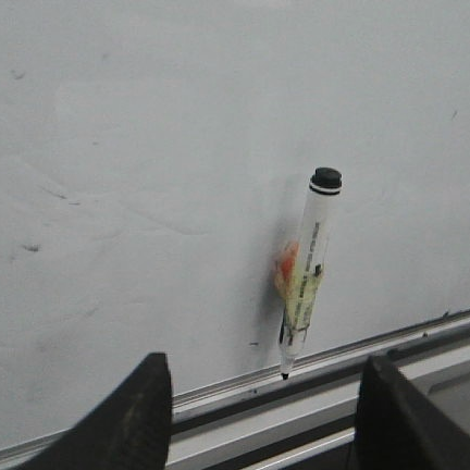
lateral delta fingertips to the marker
Estimate: 0.019 meters right.
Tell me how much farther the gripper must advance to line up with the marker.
0.153 meters.
